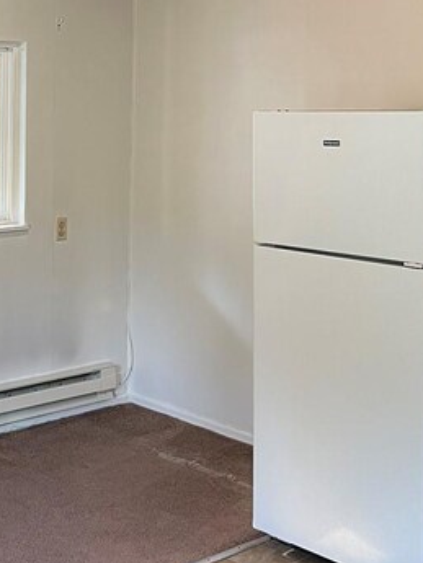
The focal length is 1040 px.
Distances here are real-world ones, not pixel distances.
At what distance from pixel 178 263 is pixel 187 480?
1192 mm

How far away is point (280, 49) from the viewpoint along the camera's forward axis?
4.71m

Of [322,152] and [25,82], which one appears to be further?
[25,82]

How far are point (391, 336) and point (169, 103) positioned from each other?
2201 mm

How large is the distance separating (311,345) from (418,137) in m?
0.84

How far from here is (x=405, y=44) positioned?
4.25 meters

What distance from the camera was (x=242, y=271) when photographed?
16.6 ft

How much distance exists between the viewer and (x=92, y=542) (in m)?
3.97

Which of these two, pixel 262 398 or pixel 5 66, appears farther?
pixel 5 66

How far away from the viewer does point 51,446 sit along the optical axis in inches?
195

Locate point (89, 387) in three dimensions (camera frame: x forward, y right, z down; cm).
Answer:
(544, -63, 54)

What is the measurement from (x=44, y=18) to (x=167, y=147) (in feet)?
3.01

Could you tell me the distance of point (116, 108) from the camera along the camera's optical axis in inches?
212

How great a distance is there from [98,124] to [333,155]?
6.66ft

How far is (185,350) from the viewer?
5.40m

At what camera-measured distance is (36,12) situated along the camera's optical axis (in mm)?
4892

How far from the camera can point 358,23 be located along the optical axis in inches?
173

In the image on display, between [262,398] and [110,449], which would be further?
[110,449]

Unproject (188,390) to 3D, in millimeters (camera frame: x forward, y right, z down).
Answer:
(5417, -123, 542)

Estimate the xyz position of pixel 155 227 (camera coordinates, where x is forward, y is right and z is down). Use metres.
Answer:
(5.45, -0.29, -0.28)

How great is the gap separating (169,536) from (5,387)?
1.36 m
